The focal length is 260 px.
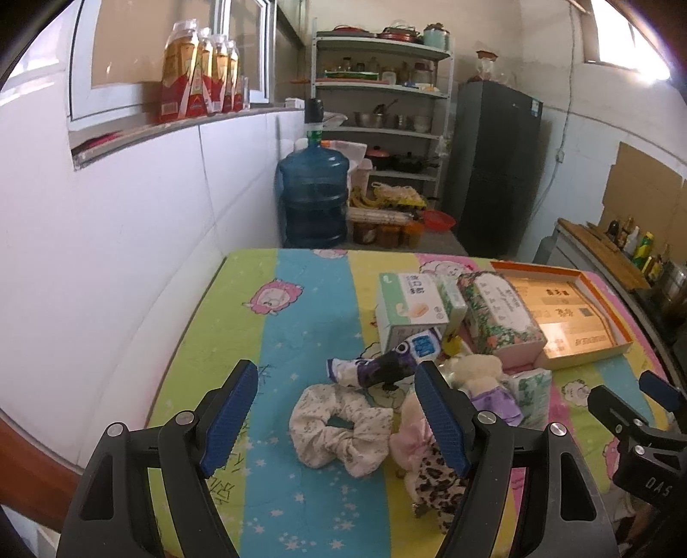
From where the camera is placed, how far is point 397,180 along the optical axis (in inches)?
80.83

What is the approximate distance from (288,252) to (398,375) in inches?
12.76

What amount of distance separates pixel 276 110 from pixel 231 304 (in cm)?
81.6

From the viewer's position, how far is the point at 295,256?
0.475 meters

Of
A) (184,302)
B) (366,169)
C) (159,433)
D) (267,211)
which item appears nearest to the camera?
(159,433)

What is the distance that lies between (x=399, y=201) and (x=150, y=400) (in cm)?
144.3

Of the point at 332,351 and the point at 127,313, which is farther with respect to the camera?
the point at 332,351

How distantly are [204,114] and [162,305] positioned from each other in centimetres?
31.8

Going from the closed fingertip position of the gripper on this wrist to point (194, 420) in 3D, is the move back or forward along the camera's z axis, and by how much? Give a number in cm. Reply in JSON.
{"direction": "back", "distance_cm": 6.1}

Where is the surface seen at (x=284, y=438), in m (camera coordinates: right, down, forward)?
(-0.054, 0.142, 0.230)

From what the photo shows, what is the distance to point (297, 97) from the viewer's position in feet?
5.167

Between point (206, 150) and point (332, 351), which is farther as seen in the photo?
point (206, 150)

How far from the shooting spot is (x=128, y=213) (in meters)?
0.212

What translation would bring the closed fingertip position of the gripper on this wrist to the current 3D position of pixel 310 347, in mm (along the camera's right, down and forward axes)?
(-34, 31, 189)

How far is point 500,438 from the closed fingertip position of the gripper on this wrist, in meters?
0.086

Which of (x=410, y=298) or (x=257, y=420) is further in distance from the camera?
(x=410, y=298)

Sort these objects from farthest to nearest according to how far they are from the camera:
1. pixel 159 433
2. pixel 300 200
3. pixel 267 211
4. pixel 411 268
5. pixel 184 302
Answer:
1. pixel 300 200
2. pixel 267 211
3. pixel 411 268
4. pixel 184 302
5. pixel 159 433

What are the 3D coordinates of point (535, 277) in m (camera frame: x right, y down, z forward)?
(0.406, -0.034, 0.438)

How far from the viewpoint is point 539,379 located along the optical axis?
20.4 centimetres

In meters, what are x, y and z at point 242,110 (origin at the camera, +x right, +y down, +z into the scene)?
(-0.229, -0.436, 0.490)

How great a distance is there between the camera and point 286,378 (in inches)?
11.21

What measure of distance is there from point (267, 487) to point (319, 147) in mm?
1006

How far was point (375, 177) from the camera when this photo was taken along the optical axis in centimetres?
199.5

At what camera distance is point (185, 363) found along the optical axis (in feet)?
0.951

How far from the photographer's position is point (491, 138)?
143.2 cm

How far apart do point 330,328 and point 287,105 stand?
1.331 meters

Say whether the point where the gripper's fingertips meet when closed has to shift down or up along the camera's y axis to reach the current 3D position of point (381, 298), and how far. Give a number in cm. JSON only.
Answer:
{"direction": "up", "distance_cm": 2.9}
